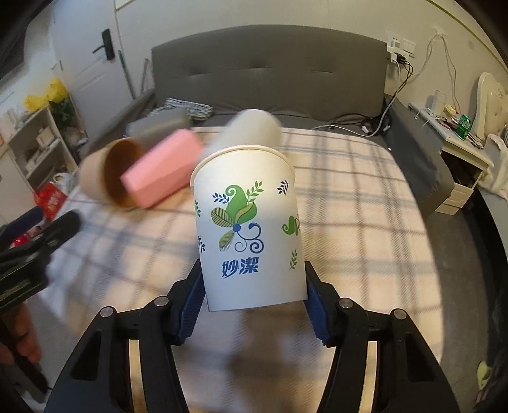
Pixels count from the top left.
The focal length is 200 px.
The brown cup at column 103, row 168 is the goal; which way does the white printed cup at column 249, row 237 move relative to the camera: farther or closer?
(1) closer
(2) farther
2
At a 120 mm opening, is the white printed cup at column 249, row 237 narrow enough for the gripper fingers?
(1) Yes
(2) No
1
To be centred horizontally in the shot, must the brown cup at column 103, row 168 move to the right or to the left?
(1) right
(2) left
1
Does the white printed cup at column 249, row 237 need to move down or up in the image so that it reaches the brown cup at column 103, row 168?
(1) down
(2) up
2
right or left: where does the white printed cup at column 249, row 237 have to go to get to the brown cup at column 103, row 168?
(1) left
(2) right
1
